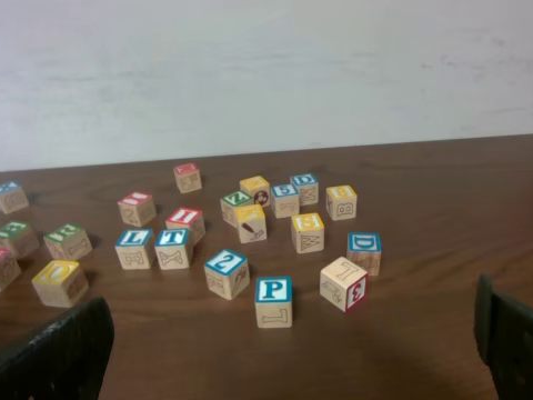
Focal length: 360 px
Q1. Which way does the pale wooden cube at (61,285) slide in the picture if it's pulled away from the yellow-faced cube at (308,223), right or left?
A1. left

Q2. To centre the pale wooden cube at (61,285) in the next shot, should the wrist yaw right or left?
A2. left

